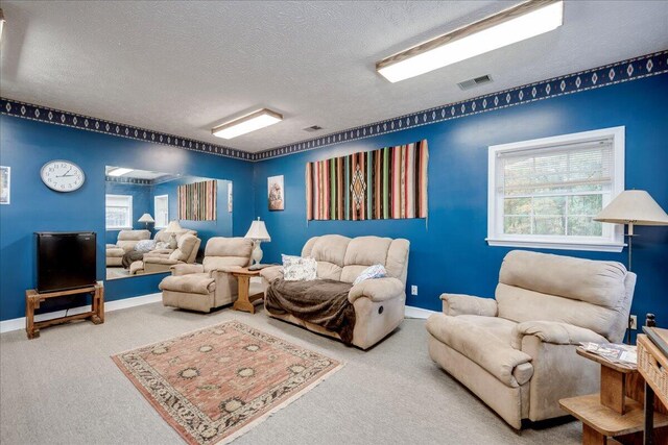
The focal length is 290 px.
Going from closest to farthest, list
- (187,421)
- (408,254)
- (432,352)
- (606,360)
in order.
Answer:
1. (606,360)
2. (187,421)
3. (432,352)
4. (408,254)

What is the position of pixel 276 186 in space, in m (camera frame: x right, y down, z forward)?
(-1.12, -0.71, 5.60)

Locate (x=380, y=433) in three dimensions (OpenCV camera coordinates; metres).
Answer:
(0.28, 1.27, 1.73)

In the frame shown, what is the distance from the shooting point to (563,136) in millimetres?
2877

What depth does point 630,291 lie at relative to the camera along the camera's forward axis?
1.98m

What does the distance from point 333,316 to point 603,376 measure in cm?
201

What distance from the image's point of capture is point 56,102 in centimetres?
339

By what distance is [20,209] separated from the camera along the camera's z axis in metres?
3.41

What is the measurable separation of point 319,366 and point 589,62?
11.9 ft

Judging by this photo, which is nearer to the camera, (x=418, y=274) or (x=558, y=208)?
(x=558, y=208)

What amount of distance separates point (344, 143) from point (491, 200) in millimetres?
2313

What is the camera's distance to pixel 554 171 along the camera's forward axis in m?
3.02

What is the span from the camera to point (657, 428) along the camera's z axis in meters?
1.50

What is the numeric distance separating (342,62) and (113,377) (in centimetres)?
325

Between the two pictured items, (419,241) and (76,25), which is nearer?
(76,25)

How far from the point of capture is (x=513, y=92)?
10.3 feet

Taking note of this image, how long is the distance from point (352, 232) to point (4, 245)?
4.25 m

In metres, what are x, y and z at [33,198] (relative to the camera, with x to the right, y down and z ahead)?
(-3.64, -0.29, 3.50)

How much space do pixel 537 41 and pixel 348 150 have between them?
269 cm

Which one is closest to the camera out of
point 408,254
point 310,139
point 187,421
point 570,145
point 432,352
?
point 187,421

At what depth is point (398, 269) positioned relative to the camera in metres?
3.39

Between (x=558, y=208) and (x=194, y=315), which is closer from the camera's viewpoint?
(x=558, y=208)

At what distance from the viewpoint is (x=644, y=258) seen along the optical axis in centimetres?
254
